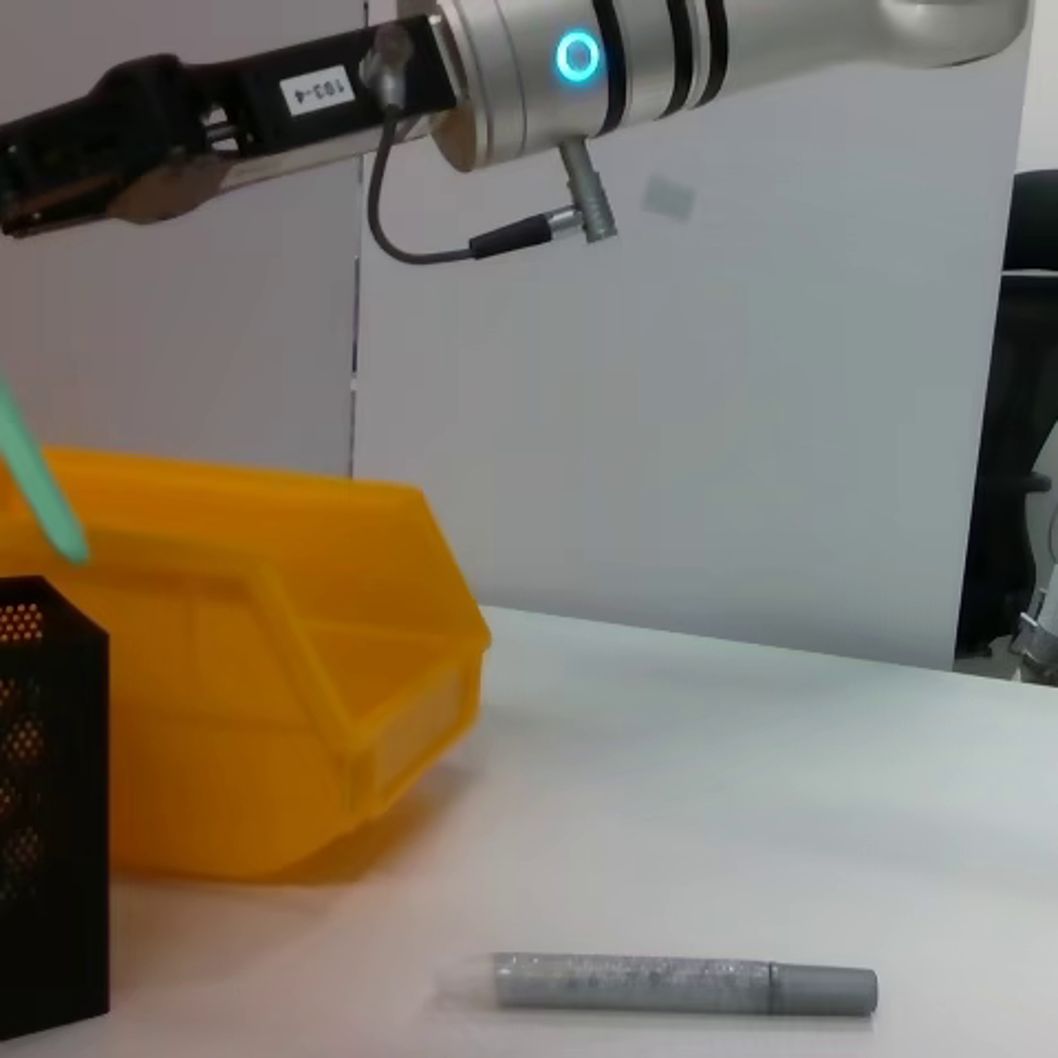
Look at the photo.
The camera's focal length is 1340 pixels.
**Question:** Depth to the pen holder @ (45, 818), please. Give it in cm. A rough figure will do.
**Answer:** 35 centimeters

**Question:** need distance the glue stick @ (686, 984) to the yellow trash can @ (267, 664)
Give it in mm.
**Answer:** 165 millimeters

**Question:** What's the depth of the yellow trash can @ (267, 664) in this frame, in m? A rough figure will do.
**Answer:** 0.43 meters

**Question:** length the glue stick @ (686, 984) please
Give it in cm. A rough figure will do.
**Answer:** 13 centimeters

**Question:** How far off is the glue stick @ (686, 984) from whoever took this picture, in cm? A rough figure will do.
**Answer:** 39 centimeters

